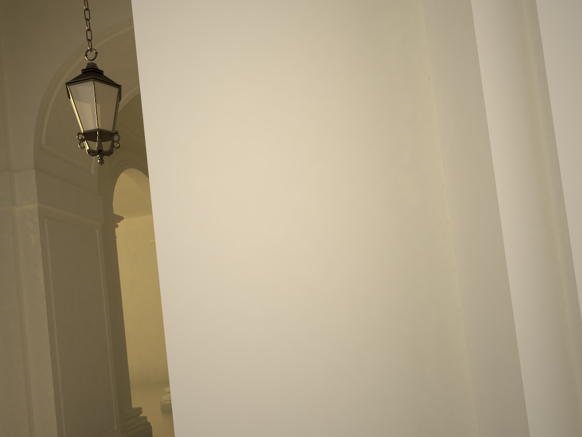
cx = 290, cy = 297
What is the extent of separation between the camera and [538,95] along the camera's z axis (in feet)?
1.65

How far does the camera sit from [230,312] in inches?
37.1

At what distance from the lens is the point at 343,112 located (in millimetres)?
913

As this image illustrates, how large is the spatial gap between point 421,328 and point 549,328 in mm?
376

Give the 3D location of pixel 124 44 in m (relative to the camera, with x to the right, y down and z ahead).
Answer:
(-2.14, -3.25, 6.39)

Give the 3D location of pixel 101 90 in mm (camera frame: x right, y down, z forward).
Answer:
(-1578, -1724, 4144)

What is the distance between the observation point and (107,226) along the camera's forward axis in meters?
9.12

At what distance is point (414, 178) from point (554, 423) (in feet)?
1.69

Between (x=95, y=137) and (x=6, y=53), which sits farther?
(x=6, y=53)

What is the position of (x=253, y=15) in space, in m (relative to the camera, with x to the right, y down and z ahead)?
(-0.07, -0.54, 0.95)

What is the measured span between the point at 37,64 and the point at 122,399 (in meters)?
5.13

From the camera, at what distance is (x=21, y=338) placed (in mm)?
6002

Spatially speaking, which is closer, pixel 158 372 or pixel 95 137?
pixel 95 137

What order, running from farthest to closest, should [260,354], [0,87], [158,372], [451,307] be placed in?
[158,372], [0,87], [260,354], [451,307]

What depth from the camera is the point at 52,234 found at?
6.34 metres

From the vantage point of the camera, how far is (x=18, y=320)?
6015 mm

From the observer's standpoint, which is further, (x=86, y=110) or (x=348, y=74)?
(x=86, y=110)

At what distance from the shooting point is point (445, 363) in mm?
866

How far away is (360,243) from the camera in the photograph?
90 cm

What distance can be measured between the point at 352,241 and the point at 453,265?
0.18 metres

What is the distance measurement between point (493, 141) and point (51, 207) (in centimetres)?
675

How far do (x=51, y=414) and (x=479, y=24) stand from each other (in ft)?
21.4

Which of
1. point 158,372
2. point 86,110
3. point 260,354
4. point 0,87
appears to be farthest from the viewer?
point 158,372
